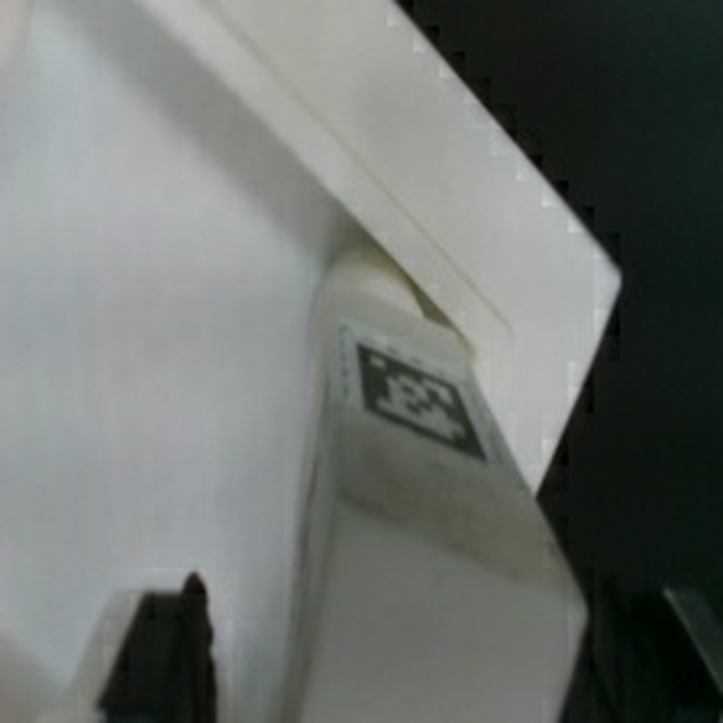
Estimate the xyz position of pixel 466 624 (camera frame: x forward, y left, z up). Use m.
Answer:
(0.061, -0.012, -0.018)

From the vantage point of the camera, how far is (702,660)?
0.070 m

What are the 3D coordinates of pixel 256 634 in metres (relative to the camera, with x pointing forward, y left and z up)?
(0.168, 0.036, -0.051)

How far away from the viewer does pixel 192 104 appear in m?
0.136

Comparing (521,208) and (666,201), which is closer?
(521,208)

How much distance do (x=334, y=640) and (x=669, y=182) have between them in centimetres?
14.3

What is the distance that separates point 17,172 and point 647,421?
0.192 metres

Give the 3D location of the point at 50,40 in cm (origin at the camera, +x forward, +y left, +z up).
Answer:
(13.0, 8.1, 4.5)

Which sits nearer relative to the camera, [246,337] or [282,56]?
[282,56]

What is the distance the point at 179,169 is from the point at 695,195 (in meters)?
0.153

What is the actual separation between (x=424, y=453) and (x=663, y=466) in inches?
5.40

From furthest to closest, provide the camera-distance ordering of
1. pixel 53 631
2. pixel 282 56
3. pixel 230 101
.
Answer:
pixel 53 631, pixel 230 101, pixel 282 56

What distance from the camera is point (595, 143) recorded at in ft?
0.494

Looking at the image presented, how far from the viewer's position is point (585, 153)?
0.494 feet

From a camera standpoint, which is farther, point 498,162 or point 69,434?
point 69,434

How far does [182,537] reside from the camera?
15.8 centimetres

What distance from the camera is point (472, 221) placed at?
0.402 ft

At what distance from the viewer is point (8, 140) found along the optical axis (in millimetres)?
133

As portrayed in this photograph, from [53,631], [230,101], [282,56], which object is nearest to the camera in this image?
[282,56]

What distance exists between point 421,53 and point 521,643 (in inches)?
3.08

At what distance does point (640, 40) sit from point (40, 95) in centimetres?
16.4

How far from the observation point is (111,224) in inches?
5.49

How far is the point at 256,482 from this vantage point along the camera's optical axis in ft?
0.517
